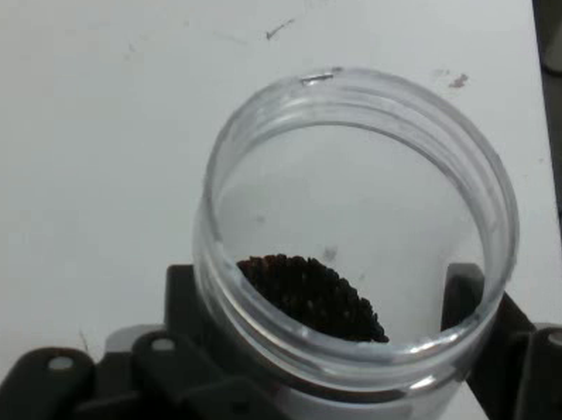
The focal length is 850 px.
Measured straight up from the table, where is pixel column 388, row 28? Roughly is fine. 0 centimetres
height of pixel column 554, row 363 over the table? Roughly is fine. 21 centimetres
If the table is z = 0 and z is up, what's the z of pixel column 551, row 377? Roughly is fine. 21 centimetres
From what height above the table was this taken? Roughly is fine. 33 centimetres
